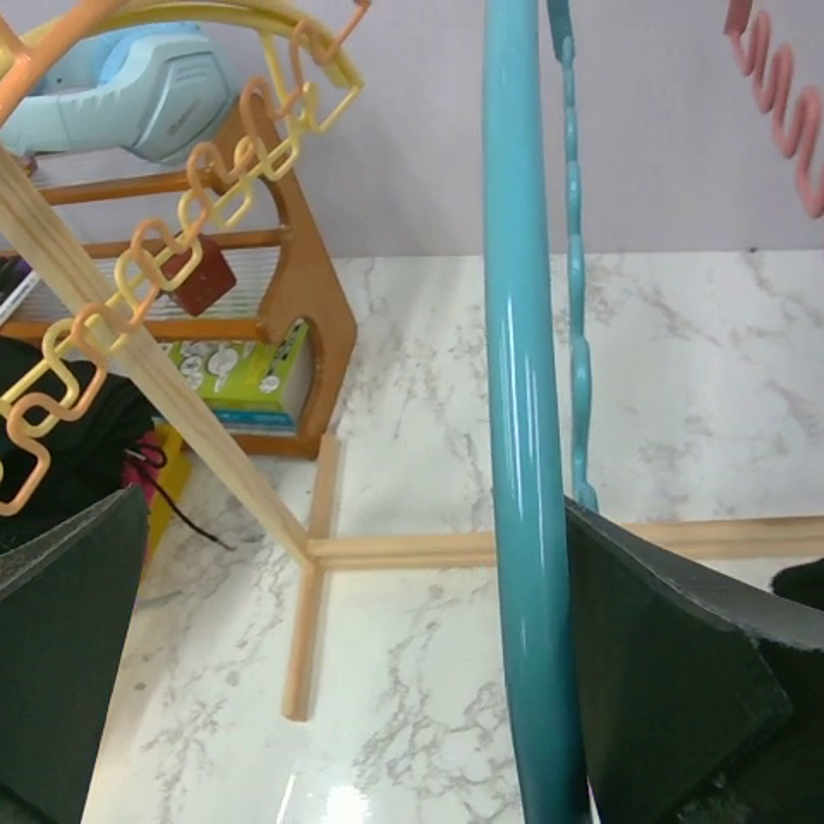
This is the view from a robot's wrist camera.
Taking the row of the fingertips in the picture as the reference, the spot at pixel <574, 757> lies below it.
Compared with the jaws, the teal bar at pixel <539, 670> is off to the right.
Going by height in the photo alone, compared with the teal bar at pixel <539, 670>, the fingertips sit higher.
